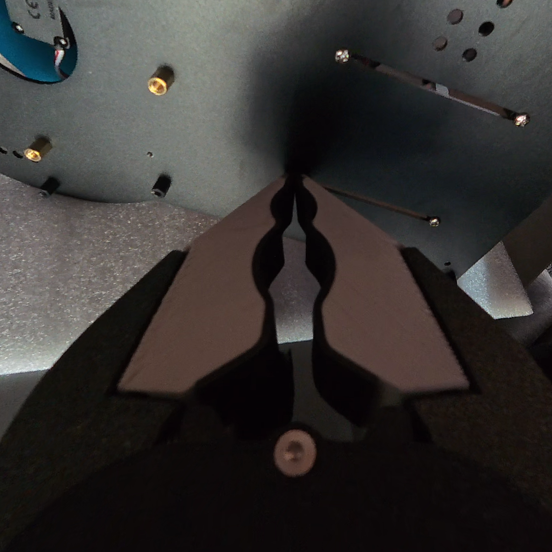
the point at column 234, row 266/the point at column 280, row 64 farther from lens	point at column 280, row 64
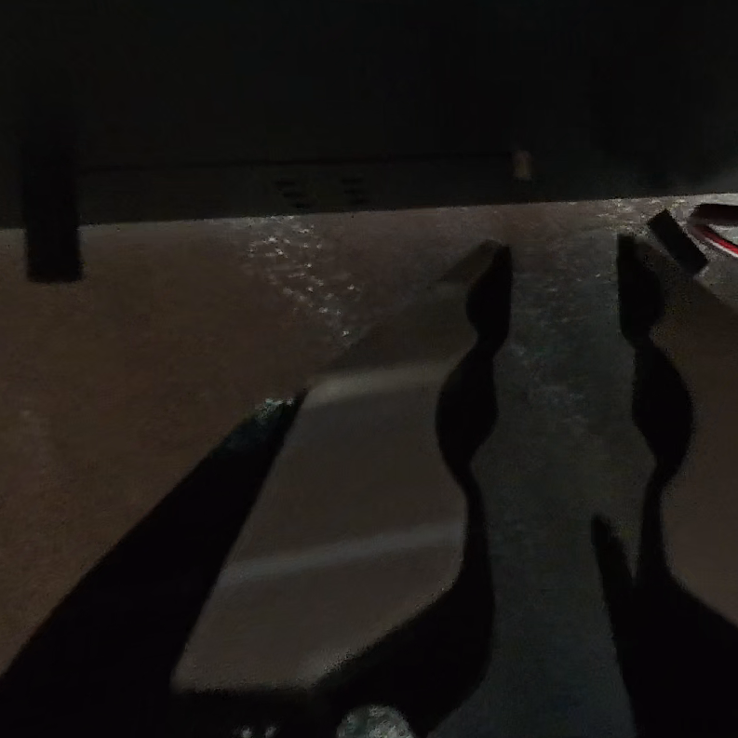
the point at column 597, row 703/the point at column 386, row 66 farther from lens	point at column 597, row 703
